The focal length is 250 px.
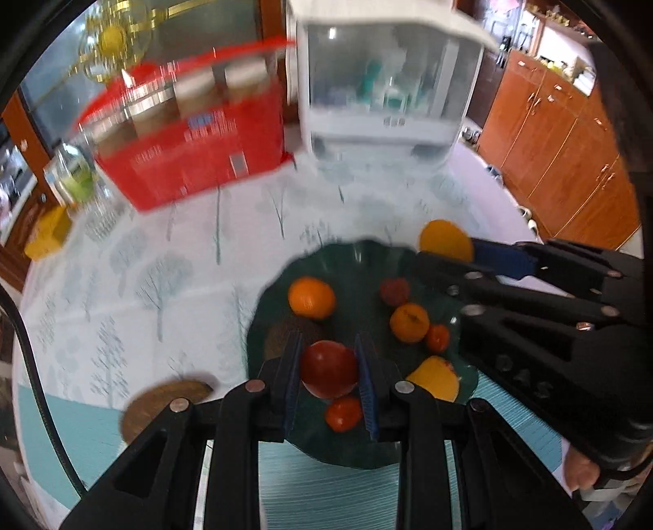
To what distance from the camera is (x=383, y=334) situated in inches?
9.83

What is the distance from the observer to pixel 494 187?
0.383 m

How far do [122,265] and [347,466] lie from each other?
0.402 meters

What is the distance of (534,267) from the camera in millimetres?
97

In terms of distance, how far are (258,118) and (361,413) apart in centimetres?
36.1

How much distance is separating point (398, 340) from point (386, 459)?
0.401 feet

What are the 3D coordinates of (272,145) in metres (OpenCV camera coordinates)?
(-0.080, -0.196, 0.336)

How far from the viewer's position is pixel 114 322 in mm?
254

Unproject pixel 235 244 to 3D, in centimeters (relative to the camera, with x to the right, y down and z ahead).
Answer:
(-11.7, -4.2, 31.2)

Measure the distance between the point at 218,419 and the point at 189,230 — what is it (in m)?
0.332

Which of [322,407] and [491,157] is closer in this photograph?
[322,407]

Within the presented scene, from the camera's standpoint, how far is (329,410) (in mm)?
199

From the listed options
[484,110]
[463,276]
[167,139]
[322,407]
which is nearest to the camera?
[463,276]

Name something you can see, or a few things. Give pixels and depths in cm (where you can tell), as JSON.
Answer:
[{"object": "yellow box", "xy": [49, 237]}, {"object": "white cabinet-like appliance", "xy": [384, 82], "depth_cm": 25.9}, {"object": "bottle", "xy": [75, 173]}, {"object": "orange", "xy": [445, 239], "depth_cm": 12.7}, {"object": "red tomato", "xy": [329, 368], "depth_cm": 10.3}, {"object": "dark green plate", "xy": [359, 261], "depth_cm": 28.1}]

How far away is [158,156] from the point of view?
258 millimetres

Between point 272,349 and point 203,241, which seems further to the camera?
point 203,241

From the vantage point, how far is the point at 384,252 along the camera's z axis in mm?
281

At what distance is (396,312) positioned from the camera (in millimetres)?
238
